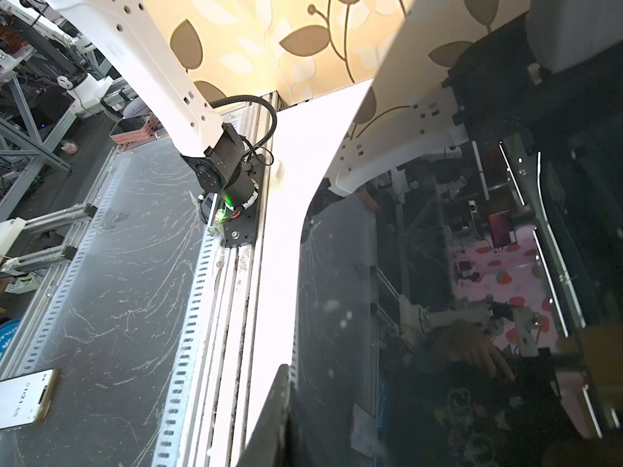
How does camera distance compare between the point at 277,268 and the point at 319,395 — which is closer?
the point at 319,395

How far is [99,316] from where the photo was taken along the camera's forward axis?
19.45 inches

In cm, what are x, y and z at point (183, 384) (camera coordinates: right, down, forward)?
(-18.4, 20.2, 37.6)

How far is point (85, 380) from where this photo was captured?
435 mm

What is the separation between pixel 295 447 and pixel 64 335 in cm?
66.1

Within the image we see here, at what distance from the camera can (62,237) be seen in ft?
2.193

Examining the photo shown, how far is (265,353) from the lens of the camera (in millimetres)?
361

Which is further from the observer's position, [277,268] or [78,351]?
[78,351]

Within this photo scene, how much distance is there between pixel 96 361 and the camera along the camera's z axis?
1.468ft

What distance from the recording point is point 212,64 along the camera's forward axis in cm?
60.9

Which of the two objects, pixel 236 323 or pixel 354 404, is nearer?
pixel 354 404

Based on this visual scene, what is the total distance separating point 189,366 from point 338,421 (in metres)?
0.391

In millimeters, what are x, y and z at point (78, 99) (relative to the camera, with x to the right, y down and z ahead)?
(-963, -520, 1052)

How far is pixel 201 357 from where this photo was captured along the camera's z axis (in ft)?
1.256

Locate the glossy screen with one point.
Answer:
(491,263)

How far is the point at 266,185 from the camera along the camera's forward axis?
51.2cm

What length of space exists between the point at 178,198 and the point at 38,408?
40.3 cm

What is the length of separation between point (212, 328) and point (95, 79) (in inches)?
49.32
